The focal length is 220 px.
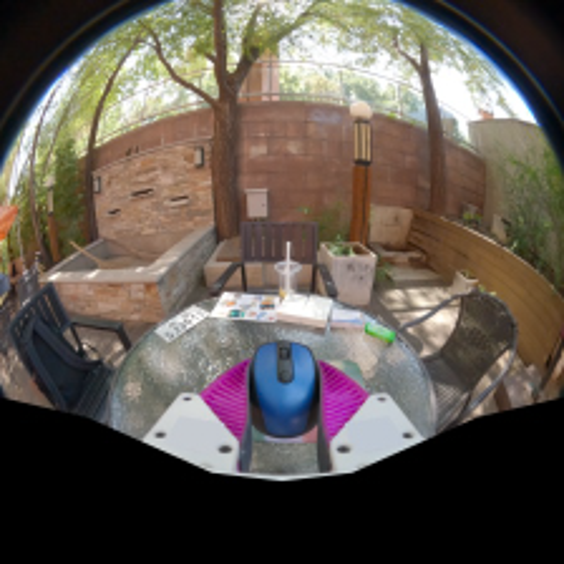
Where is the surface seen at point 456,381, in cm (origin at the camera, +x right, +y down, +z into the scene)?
(84.7, 48.6, 71.2)

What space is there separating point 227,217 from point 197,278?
1082 millimetres

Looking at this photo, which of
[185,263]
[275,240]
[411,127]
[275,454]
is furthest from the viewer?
[411,127]

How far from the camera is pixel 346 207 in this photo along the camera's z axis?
130.14 inches

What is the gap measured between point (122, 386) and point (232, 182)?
10.189 feet

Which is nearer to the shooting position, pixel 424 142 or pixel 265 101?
pixel 265 101

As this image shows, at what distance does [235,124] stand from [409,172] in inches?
115.63

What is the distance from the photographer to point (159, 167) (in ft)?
8.807

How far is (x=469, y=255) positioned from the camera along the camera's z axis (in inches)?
76.27

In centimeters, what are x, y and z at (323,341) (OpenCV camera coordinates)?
(10.9, 15.8, 56.2)

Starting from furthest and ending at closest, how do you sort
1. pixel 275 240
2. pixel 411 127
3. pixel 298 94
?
pixel 411 127
pixel 298 94
pixel 275 240

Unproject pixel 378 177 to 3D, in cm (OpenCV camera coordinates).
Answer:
(156.6, -168.3, 304.3)

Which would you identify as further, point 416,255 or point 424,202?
point 424,202

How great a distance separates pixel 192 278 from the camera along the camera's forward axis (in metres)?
2.303

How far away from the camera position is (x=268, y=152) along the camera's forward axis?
2898 mm

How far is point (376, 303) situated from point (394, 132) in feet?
9.614

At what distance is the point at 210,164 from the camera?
9.036 ft

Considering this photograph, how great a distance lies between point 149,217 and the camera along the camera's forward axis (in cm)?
304.7

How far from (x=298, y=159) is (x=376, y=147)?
4.332 feet

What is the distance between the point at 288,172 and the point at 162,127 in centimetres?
234.4

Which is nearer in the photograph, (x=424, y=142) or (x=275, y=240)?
(x=275, y=240)

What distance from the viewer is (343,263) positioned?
5.847 feet

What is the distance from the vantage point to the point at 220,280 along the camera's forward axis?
1.066m
